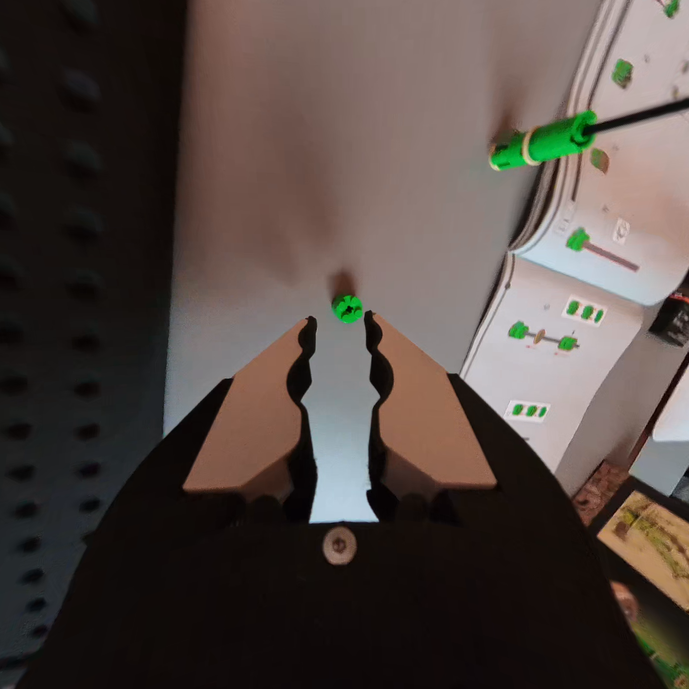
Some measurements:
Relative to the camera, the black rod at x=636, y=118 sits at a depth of 4.5 inches.
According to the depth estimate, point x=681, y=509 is 11.0 inches from the camera.
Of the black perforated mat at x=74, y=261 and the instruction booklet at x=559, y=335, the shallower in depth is the black perforated mat.
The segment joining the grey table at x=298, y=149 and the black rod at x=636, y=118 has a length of 5.5 inches.
